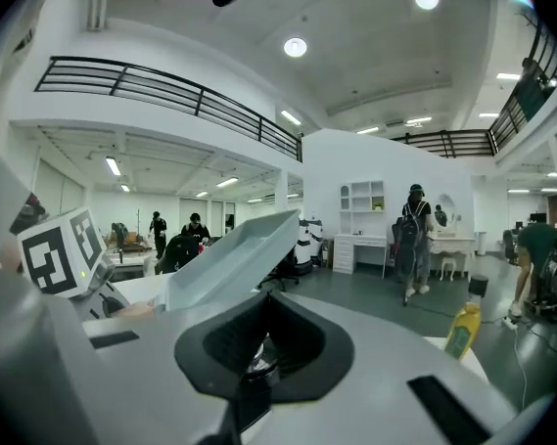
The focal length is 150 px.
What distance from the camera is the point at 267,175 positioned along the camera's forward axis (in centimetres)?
447.0

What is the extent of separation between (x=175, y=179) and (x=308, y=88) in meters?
6.081

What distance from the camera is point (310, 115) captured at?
4785 mm

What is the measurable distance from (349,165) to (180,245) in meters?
3.618

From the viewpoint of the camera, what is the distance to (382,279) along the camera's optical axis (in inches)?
92.95

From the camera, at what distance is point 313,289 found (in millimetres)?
2198

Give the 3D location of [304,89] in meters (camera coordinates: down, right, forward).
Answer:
(-5.029, 1.047, 4.393)

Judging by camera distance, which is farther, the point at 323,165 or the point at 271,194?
the point at 271,194

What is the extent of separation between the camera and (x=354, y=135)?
3.049 meters

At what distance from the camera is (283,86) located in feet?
12.188

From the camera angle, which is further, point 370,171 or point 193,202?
point 193,202

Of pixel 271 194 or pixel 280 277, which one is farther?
pixel 271 194

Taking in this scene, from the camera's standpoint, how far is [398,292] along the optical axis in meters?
1.806

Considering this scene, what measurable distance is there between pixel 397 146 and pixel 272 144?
3.072 metres

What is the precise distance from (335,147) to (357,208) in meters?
1.667

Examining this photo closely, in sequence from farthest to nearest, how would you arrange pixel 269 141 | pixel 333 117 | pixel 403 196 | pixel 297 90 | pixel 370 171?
pixel 333 117 > pixel 297 90 > pixel 269 141 > pixel 370 171 > pixel 403 196

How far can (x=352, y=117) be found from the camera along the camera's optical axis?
5.601 metres

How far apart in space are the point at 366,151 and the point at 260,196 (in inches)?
193.46

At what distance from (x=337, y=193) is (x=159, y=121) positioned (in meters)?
3.936

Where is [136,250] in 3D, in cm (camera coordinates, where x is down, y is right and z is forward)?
(104.6, -505.5, 395.4)

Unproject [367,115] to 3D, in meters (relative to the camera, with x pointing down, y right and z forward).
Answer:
(-4.813, 4.092, 5.248)

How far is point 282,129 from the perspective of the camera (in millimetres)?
3853

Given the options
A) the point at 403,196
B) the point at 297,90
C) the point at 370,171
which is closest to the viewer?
the point at 403,196
